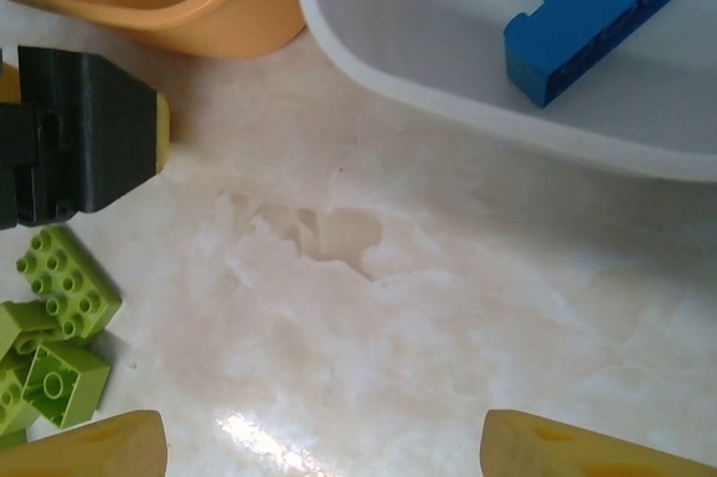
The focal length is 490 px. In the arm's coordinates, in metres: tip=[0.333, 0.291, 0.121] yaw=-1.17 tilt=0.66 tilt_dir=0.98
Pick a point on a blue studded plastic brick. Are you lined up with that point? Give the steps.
Blue studded plastic brick: pixel (594, 9)
Where the gripper would land if lowered vertically: (429, 361)
Offset right in the picture ≈ 0.060 m
Offset up in the picture ≈ 0.113 m
Picture right, in the arm's axes = (cos(yaw), sin(yaw)) = (cos(-1.17), sin(-1.17)) = (0.390, -0.921)
Picture up, in the arm's axes = (-sin(yaw), cos(yaw)) = (0.921, 0.390)
Move = offset right × picture right + offset up × picture up = 0.060 × (0.390, -0.921) + 0.113 × (0.921, 0.390) = (0.127, -0.011) m
Goal = tip + move = (0.333, 0.291) + (0.127, -0.011) = (0.460, 0.280) m
Distance to move = √(0.127² + (-0.011)²) = 0.127 m
Lined up (within 0.02 m)? 0.127 ≥ 0.02, so no
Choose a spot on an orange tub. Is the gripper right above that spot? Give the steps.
Orange tub: pixel (218, 3)
Where the gripper would land if lowered vertically: (429, 361)
Offset right in the picture ≈ -0.054 m
Offset up in the picture ≈ 0.124 m
Picture right, in the arm's axes = (cos(yaw), sin(yaw)) = (cos(-1.17), sin(-1.17)) = (0.390, -0.921)
Picture up, in the arm's axes = (-sin(yaw), cos(yaw)) = (0.921, 0.390)
Move = offset right × picture right + offset up × picture up = -0.054 × (0.390, -0.921) + 0.124 × (0.921, 0.390) = (0.093, 0.098) m
Goal = tip + move = (0.333, 0.291) + (0.093, 0.098) = (0.426, 0.389) m
Distance to move = √(0.093² + 0.098²) = 0.135 m
Lined up (within 0.02 m)? 0.135 ≥ 0.02, so no
